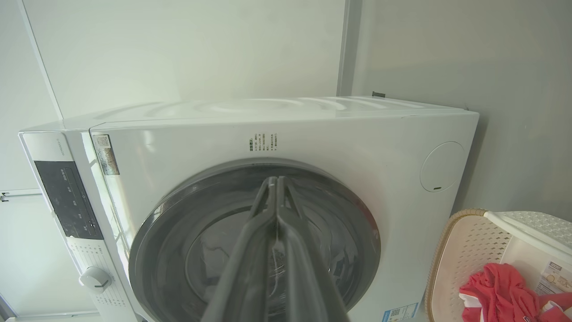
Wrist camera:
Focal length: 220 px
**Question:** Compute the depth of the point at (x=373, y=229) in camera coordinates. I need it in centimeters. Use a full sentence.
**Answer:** The photo places the point at (x=373, y=229) at a depth of 44.8 centimetres.

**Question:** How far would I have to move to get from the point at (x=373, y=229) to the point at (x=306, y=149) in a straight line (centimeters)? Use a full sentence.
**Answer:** The actual distance between the point at (x=373, y=229) and the point at (x=306, y=149) is close to 21.6 centimetres.

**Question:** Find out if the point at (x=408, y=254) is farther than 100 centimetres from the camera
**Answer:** nope

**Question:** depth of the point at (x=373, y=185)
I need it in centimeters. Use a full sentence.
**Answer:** From where the picture was taken, the point at (x=373, y=185) is about 44.7 centimetres away.

